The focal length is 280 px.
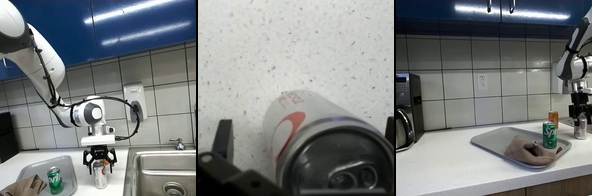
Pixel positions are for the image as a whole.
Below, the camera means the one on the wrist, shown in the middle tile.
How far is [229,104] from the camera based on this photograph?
217 mm

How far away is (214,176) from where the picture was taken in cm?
9.7

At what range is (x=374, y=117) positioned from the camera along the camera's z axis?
0.242 meters

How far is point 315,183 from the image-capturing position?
0.128m

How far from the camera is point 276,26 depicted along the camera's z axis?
8.46 inches

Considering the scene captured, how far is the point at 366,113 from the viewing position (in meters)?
0.240

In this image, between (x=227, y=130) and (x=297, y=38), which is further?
(x=297, y=38)

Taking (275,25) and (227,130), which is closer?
(227,130)

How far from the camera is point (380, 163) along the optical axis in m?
0.133

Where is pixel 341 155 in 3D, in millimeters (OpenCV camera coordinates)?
(20, 26, 130)

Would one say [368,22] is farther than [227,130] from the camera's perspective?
Yes

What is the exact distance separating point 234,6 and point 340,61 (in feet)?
0.301

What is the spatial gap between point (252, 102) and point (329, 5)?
94 mm

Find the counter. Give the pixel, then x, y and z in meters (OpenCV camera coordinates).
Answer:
[253, 38], at (-0.032, -0.045, 0.213)

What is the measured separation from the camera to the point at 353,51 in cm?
22.9

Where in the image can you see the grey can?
(331, 147)

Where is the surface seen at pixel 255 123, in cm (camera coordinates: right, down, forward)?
(-3.3, 2.0, 22.3)

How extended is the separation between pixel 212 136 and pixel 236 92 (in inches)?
1.57

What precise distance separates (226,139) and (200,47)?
10.2 centimetres
